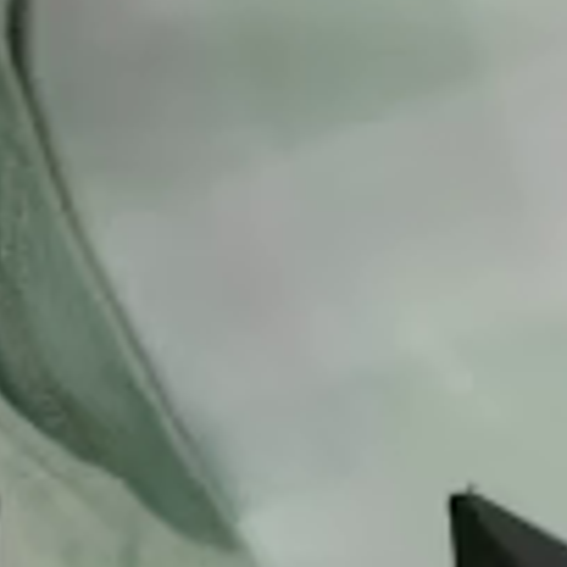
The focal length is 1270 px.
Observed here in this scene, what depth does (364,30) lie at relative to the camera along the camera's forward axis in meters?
0.219

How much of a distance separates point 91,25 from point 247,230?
1.89 inches

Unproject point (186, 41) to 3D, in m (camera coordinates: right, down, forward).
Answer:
(-0.018, -0.044, 0.230)

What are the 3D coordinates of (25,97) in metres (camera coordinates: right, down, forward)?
(-0.050, -0.036, 0.243)

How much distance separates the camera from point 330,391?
9.18 inches

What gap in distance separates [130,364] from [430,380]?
2.30 inches

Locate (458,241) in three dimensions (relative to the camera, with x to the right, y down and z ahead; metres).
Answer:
(0.030, -0.007, 0.220)

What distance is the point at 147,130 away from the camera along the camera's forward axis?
235mm

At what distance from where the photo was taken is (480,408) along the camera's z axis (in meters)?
0.224

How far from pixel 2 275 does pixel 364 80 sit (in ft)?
0.272

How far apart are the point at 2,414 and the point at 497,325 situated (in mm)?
100

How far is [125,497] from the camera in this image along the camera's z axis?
0.821 ft

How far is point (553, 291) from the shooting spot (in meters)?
0.216

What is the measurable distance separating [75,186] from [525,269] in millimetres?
86

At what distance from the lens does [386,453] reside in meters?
0.232

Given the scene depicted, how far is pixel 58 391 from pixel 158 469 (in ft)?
0.084

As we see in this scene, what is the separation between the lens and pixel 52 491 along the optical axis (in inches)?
9.99

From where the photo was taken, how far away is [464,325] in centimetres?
22.2
